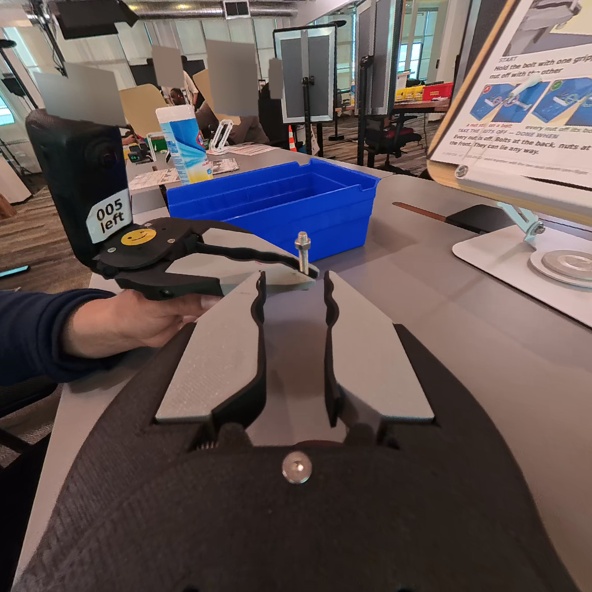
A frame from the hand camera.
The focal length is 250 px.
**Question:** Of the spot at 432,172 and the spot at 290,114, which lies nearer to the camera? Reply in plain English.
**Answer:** The nearer to the camera, of the spot at 432,172 and the spot at 290,114, is the spot at 432,172.

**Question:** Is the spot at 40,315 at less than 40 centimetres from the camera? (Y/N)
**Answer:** Y

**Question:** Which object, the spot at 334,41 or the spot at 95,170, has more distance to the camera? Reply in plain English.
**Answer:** Between the spot at 334,41 and the spot at 95,170, the one lying at greater depth is the spot at 334,41.

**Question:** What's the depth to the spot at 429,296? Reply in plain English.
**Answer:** Seen from the camera, the spot at 429,296 lies at a depth of 29.8 centimetres.

